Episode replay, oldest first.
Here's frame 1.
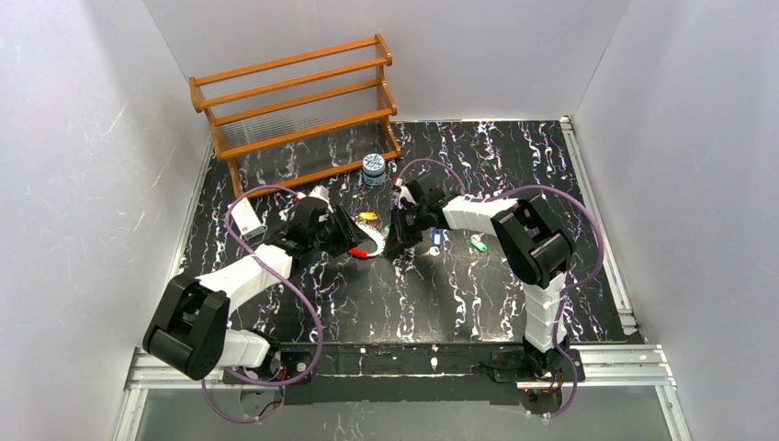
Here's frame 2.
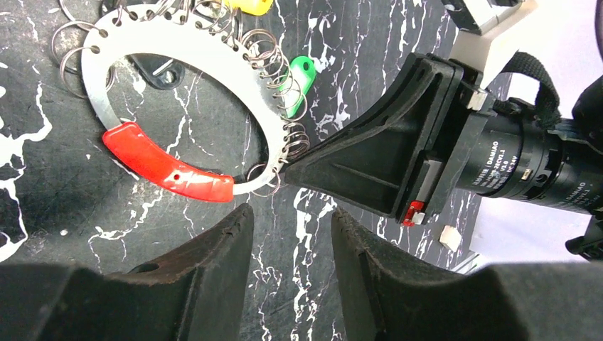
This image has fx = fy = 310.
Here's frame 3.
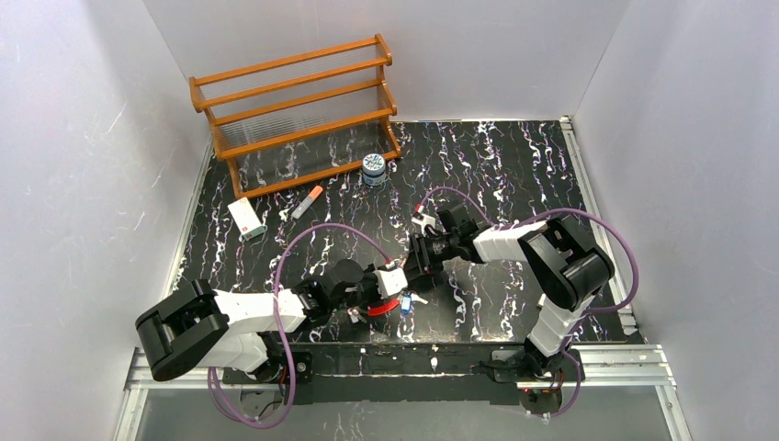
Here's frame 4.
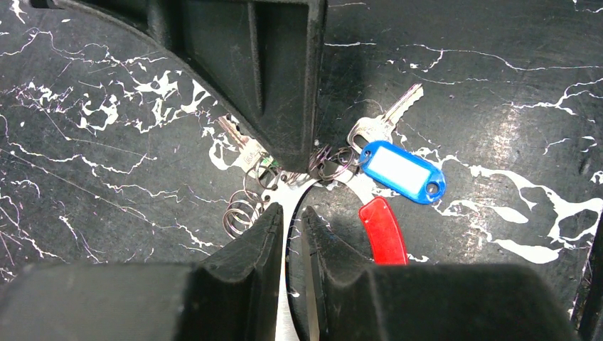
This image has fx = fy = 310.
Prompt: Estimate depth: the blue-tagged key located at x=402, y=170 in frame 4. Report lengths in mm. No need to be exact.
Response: 168 millimeters

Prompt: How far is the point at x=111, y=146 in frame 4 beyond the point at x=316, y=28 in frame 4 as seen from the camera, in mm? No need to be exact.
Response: 130 millimeters

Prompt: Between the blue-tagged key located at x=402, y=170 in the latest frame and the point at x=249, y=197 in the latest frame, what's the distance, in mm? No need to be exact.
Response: 94 millimeters

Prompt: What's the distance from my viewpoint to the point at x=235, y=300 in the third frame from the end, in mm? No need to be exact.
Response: 103 millimeters

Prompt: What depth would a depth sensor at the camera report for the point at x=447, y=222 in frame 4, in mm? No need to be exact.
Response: 162 millimeters

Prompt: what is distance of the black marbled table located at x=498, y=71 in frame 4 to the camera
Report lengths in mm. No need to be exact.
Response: 166 millimeters

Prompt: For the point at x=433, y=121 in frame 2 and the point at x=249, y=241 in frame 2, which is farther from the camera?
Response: The point at x=433, y=121 in frame 2

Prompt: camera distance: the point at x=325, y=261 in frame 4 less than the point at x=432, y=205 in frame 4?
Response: Yes

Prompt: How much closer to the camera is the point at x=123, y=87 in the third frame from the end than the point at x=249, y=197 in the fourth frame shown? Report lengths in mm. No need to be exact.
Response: 45 millimeters

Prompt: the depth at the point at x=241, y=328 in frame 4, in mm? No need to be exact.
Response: 58 millimeters

